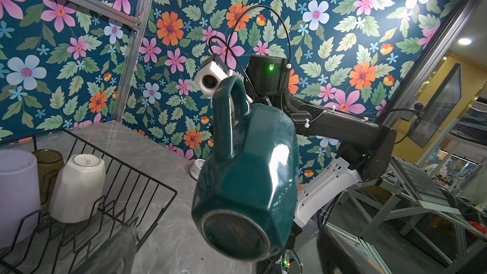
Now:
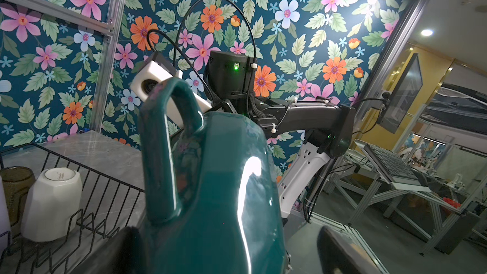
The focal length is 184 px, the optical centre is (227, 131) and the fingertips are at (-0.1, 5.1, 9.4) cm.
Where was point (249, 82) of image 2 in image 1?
[284, 81]
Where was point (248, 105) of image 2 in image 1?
[282, 101]
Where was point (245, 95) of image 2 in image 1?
[280, 93]
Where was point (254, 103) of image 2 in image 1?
[288, 100]
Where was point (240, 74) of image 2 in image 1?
[275, 74]
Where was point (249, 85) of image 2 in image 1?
[284, 83]
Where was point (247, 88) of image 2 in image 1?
[281, 86]
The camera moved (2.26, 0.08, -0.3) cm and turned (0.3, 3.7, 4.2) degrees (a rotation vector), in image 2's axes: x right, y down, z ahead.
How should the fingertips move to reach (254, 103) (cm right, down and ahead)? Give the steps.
Match in image 1: (288, 100)
Lens distortion: small, but non-square pixels can throw off triangulation
Depth by eye ≈ 30.5 cm
Right of the camera ≈ 4.4 cm
Down from the camera ≈ -4.3 cm
From the fingertips = (right, down, depth) − fingertips = (4.4, -4.3, 30.5) − (-0.1, 5.1, 9.4) = (4.5, -9.4, 21.1) cm
If I closed now, would that point be between the fingertips? no
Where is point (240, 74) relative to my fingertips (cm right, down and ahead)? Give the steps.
Match in image 1: (275, 74)
Lens distortion: small, but non-square pixels can throw off triangulation
Depth by eye ≈ 27.5 cm
Right of the camera ≈ 1.9 cm
Down from the camera ≈ -8.0 cm
From the fingertips = (right, down, depth) − fingertips = (1.9, -8.0, 27.5) − (-0.1, 5.1, 9.4) = (2.0, -13.1, 18.1) cm
If I closed now, would that point be between the fingertips? no
